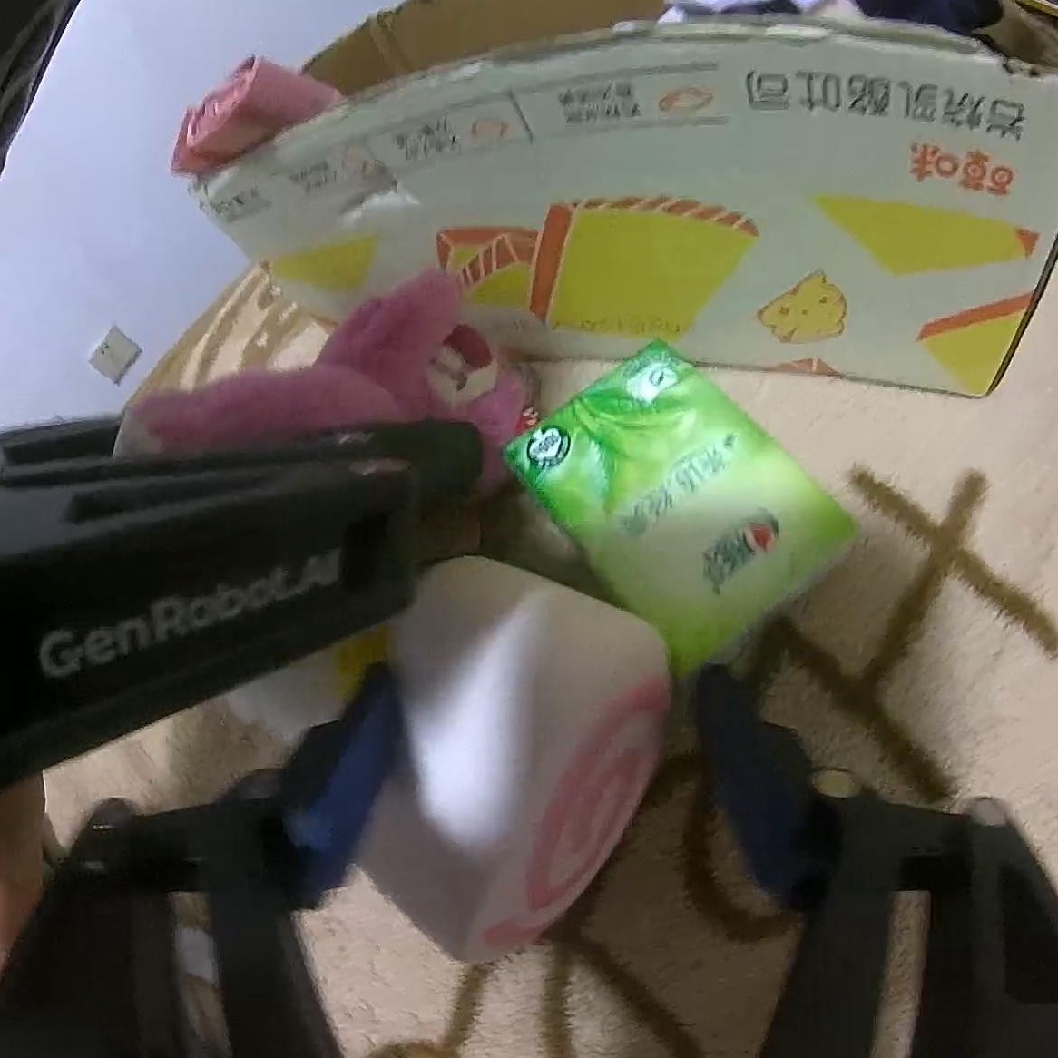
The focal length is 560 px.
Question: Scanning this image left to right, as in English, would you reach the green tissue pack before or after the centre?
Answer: after

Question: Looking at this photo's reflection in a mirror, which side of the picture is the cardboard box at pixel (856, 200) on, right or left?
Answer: left

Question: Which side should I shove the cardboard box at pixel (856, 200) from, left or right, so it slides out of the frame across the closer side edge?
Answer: left

